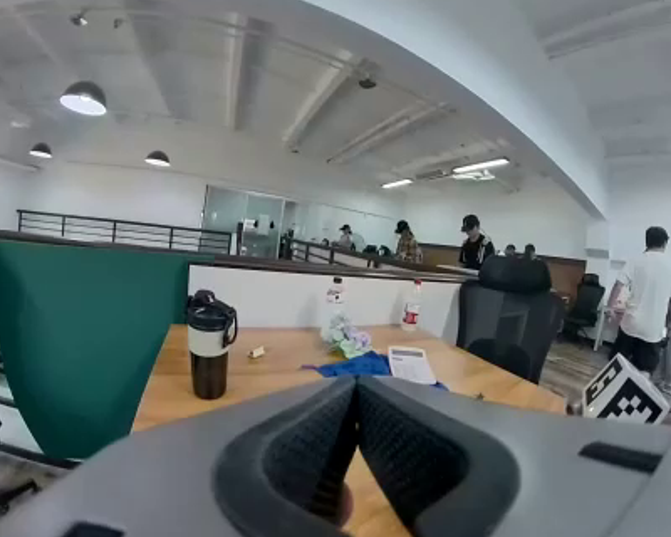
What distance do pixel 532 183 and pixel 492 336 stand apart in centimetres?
451.3

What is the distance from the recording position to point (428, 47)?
1.044 meters

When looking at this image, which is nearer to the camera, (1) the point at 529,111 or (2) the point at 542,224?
(1) the point at 529,111

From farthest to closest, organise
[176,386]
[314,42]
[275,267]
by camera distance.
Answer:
[314,42], [275,267], [176,386]

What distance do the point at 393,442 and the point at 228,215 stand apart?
19.769 feet

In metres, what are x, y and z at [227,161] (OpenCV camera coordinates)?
(-2.411, -2.328, 5.100)

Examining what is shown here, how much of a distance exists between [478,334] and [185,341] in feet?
4.022

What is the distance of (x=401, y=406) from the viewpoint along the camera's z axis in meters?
0.080

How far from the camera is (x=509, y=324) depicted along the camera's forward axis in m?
1.052

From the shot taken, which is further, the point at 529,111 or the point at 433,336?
the point at 529,111

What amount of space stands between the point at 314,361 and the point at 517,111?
7.007 ft

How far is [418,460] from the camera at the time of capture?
0.068 m

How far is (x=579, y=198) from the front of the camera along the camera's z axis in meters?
2.345

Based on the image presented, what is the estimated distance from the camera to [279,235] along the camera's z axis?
5713 millimetres

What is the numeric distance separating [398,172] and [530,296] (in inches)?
191.23

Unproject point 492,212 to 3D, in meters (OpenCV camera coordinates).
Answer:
(3.104, -1.096, 4.415)

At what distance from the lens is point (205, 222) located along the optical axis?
530.5cm

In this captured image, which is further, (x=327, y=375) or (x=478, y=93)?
(x=478, y=93)

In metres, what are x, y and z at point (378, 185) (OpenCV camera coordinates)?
(0.947, -1.855, 5.393)

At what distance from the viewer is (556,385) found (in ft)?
6.408

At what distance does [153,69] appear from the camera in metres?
2.799

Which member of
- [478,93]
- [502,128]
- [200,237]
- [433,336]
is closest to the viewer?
[433,336]

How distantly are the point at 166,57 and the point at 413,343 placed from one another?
463.7cm
